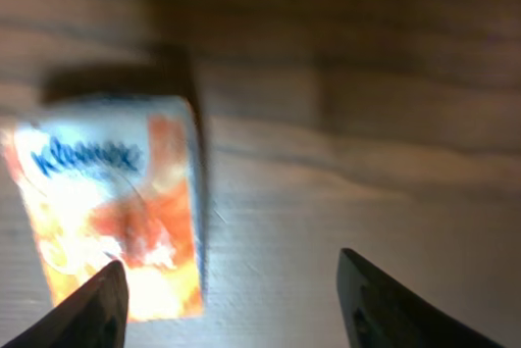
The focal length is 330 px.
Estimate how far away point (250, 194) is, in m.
0.134
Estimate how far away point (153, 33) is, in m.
0.109
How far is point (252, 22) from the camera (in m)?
0.110
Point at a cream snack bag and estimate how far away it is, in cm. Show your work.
Pixel: (100, 153)
Endpoints: (28, 213), (195, 204)
Span in the image = √((195 − 28)² + (213 − 204)²) = 167 px
Real span ≈ 5.1 cm
Distance = focal length × real span ÷ span in the image = 330 × 5.1 ÷ 167 = 10.1 cm
